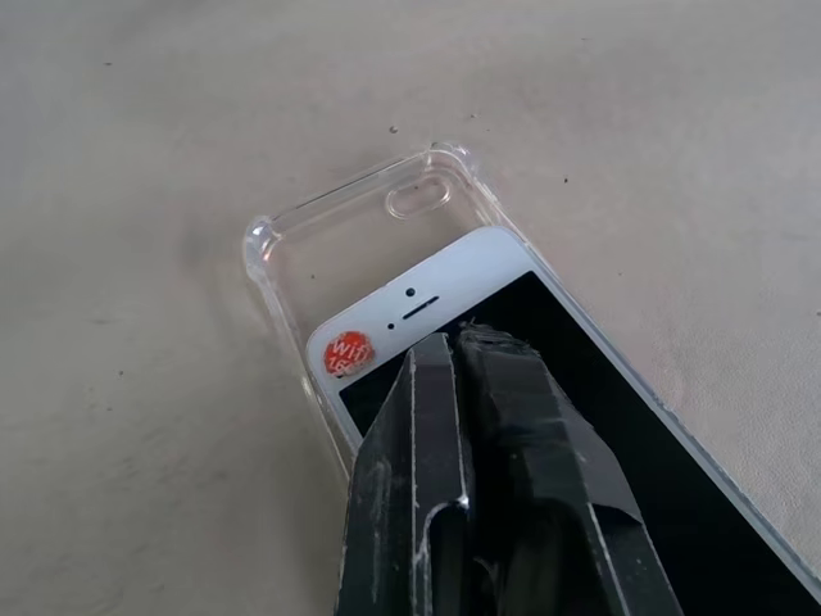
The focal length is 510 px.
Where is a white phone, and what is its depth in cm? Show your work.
Location: (357, 349)
Opposite edges: (326, 396), (526, 246)
Span in pixels = sqrt((526 - 326)^2 + (396 - 246)^2) = 250 px
Actual span: about 5.6 cm
Depth = focal length * actual span / span in pixels = 510 * 5.6 / 250 = 11.4 cm
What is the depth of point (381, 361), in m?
0.110
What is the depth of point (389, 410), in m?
0.070
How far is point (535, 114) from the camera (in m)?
0.130
